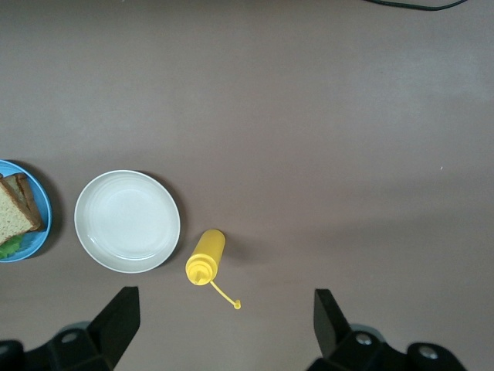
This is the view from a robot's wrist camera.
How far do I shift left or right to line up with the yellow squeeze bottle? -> From here, 53 millimetres left.
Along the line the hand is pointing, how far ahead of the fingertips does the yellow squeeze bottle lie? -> 262 millimetres along the approach axis.
